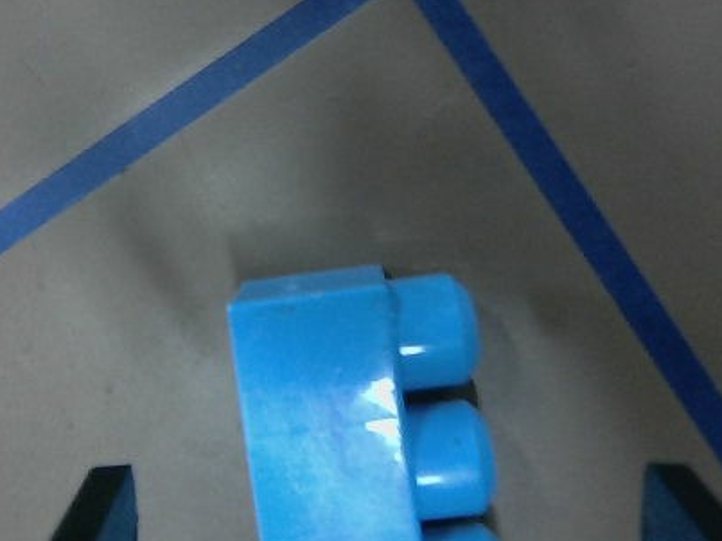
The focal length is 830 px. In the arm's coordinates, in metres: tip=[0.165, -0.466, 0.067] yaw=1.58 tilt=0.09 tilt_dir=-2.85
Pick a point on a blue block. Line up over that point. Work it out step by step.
Blue block: pixel (363, 475)
Spot straight below the gripper: (388, 426)
Error right in the image ≈ -0.006 m
Error up in the image ≈ -0.011 m
Image right, in the arm's axes = (cos(yaw), sin(yaw)) = (cos(1.58), sin(1.58)) = (-0.009, 1.000)
Image up, in the arm's axes = (-sin(yaw), cos(yaw)) = (-1.000, -0.009)
Move = error right · image right + error up · image up = -0.006 · (-0.009, 1.000) + (-0.011) · (-1.000, -0.009) = (0.011, -0.006) m
New position = tip + move = (0.165, -0.466) + (0.011, -0.006) = (0.176, -0.472) m
Distance to move = √(0.011² + (-0.006)²) = 0.013 m
Lined up before moving (within 0.02 m)? 0.013 < 0.02, so yes
